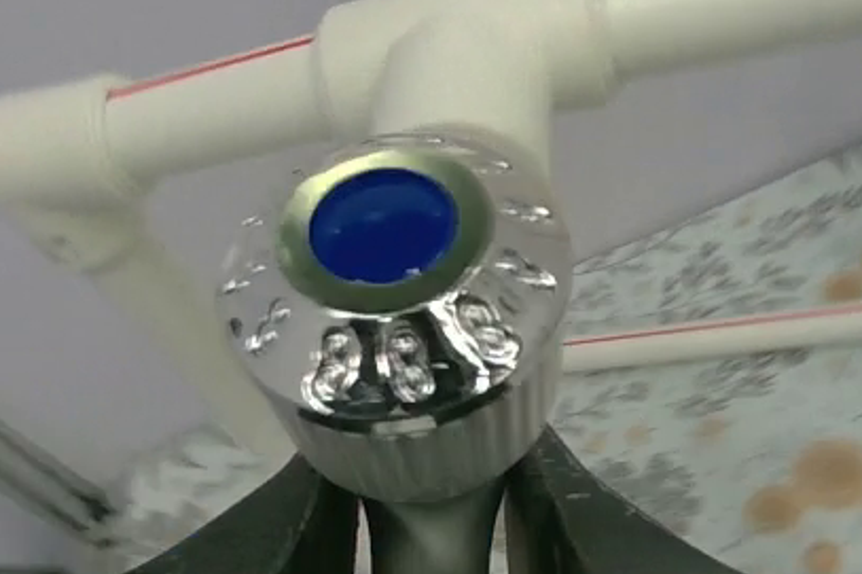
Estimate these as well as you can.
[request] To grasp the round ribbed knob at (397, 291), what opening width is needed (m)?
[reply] 0.038 meters
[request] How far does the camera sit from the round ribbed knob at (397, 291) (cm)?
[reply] 8.7 centimeters
